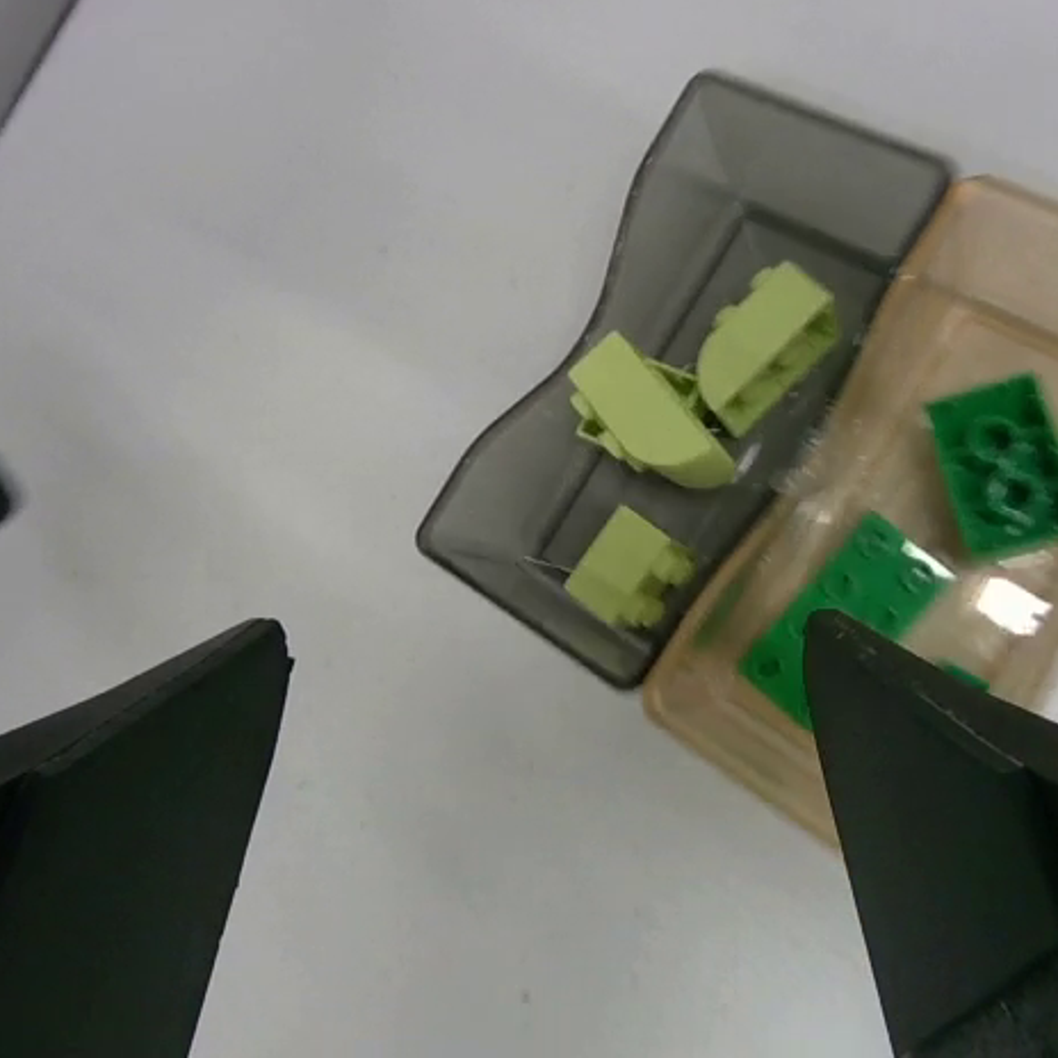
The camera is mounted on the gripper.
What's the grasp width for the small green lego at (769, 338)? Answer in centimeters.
4.7
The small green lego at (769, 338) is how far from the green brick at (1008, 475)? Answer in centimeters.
7.7
